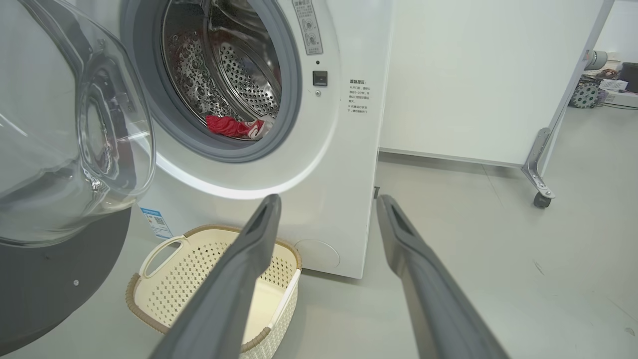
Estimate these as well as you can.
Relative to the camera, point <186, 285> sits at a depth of 53.3 centimeters.
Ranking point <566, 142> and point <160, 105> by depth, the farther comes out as point <566, 142>.
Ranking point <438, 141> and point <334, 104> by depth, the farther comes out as point <438, 141>.
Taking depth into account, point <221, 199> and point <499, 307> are 65.3 centimeters apart.
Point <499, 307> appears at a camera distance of 52.8 centimeters.
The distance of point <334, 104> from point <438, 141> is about 73.7 centimeters.
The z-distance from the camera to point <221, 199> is 51.2 centimeters.
